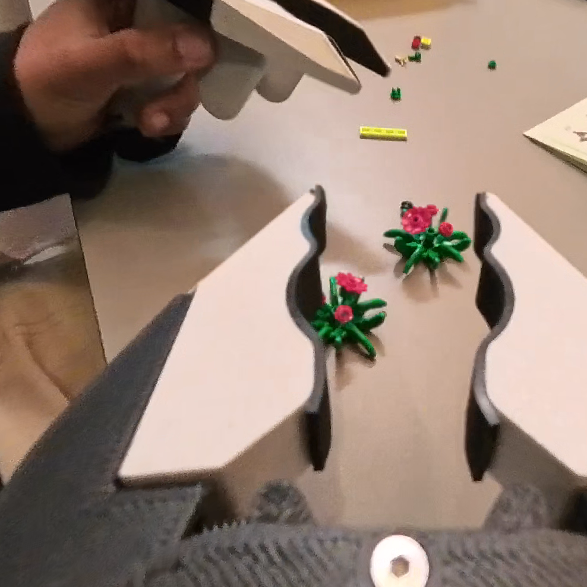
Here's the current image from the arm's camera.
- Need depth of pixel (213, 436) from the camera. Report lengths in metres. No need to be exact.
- Somewhere near 0.07 m.
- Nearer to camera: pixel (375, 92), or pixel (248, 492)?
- Pixel (248, 492), it seems.
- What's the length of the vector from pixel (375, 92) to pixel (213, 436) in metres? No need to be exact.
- About 0.33 m apart.
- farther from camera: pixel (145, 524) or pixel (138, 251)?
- The farther one is pixel (138, 251).
